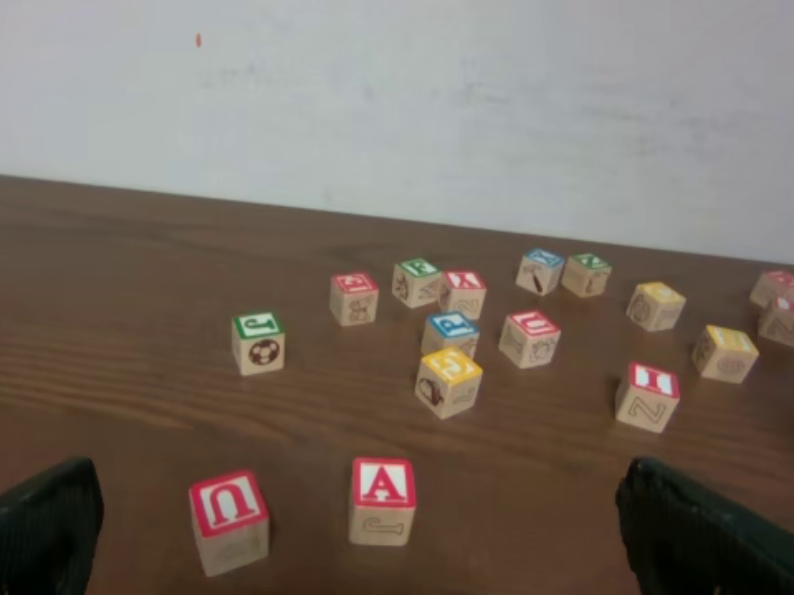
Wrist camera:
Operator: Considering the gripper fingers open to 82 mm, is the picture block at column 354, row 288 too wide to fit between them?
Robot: Nope
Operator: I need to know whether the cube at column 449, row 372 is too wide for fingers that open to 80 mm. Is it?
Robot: Nope
